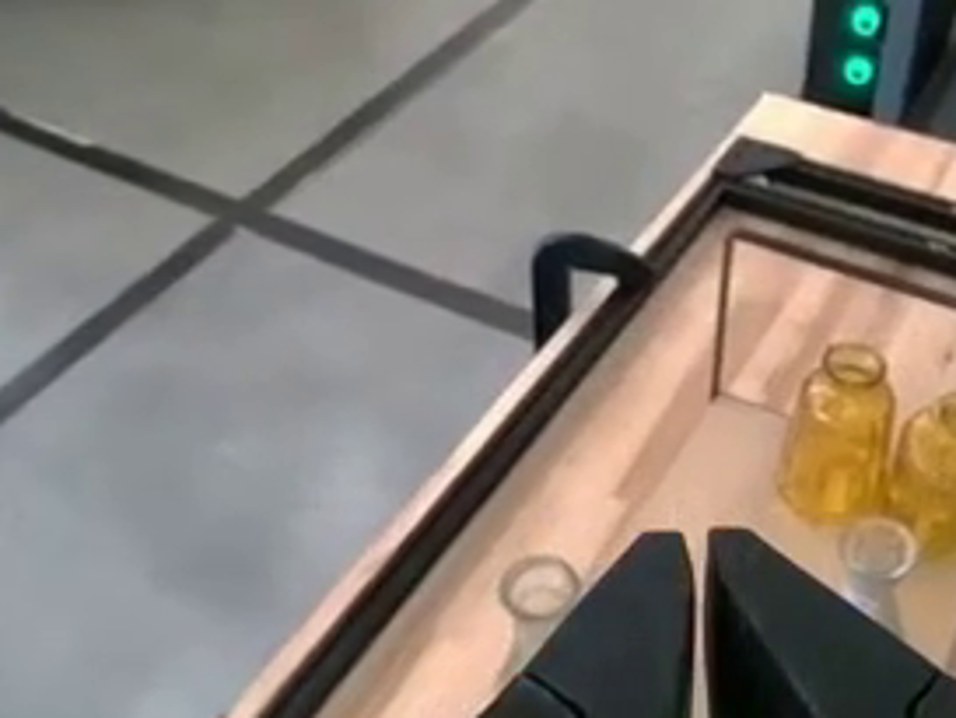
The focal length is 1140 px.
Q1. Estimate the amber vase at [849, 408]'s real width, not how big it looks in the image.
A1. About 5.7cm

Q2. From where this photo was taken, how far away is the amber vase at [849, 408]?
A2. About 62.4cm

